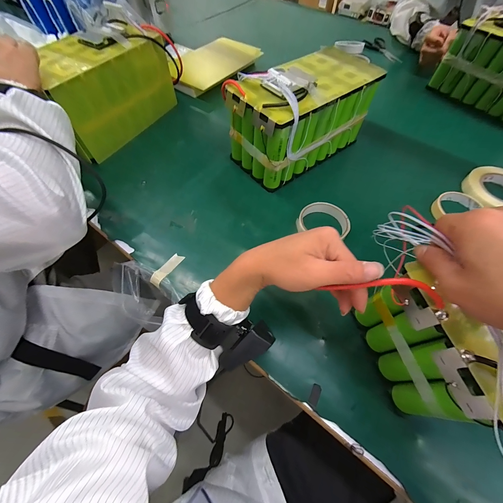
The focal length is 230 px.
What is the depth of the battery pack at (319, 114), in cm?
47.4
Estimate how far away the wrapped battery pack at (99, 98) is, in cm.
51.6
